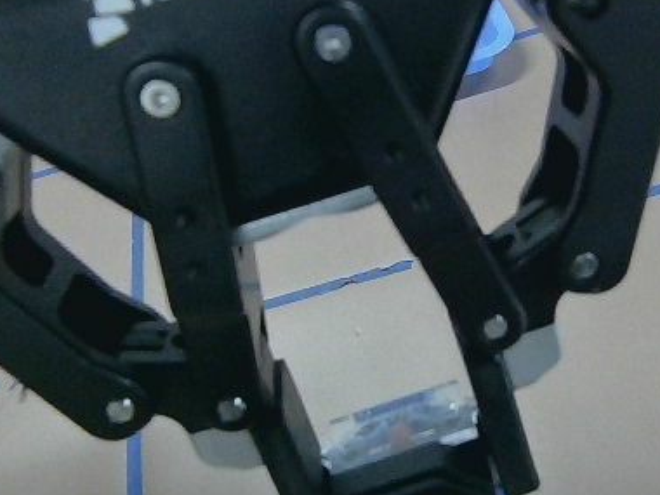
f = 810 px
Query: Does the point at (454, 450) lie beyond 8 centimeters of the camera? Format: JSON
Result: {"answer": true}
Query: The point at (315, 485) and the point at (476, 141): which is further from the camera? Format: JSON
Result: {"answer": "point at (476, 141)"}
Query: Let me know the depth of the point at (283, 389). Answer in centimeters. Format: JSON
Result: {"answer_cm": 16}
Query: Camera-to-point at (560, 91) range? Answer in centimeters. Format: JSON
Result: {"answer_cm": 15}
